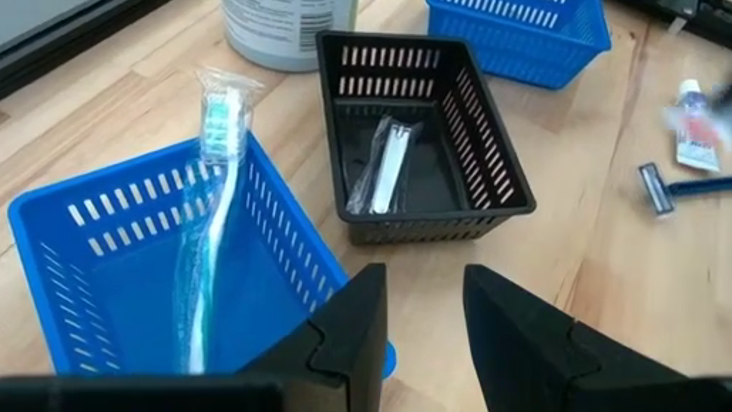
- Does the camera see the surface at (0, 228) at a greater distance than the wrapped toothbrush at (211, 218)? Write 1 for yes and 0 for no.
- 1
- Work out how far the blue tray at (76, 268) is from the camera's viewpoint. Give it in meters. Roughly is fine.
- 0.24 meters
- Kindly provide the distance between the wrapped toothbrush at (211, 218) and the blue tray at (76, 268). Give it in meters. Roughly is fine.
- 0.08 meters
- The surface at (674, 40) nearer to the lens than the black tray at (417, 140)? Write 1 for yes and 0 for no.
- 0
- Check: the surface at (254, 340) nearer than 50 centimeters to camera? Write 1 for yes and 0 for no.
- 1
